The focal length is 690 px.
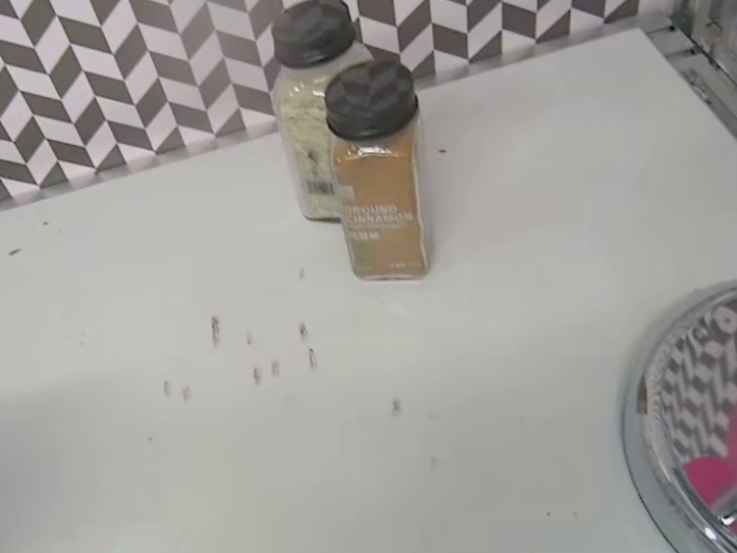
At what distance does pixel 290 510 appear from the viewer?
309mm

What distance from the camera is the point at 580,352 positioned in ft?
1.152

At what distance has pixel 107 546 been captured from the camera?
0.994 feet

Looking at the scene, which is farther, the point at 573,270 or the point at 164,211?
the point at 164,211

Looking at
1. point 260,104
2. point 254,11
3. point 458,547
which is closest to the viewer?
point 458,547

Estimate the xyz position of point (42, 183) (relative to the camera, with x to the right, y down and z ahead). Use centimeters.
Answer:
(-25.8, -6.9, 50.6)

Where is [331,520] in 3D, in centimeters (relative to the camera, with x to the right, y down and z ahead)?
(-1.8, 10.1, 30.5)

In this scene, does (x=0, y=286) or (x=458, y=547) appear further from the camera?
(x=0, y=286)

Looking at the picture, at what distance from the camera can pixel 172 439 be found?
33.6cm

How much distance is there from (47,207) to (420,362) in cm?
29.1

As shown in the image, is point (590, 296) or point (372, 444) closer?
point (372, 444)

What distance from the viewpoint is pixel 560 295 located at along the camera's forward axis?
373 millimetres

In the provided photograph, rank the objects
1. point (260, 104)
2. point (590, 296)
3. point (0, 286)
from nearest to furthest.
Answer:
point (590, 296)
point (0, 286)
point (260, 104)

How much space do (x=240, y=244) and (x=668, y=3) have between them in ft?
1.134

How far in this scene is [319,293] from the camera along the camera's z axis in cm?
38.8

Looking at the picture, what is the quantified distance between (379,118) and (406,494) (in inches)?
6.15

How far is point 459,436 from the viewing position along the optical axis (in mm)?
327

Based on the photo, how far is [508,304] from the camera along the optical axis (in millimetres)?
372

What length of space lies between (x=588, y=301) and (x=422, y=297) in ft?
0.263

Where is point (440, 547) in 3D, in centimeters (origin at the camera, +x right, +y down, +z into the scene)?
(2.8, 10.5, 29.5)

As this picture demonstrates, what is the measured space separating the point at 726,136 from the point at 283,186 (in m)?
0.258

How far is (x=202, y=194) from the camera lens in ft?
1.484
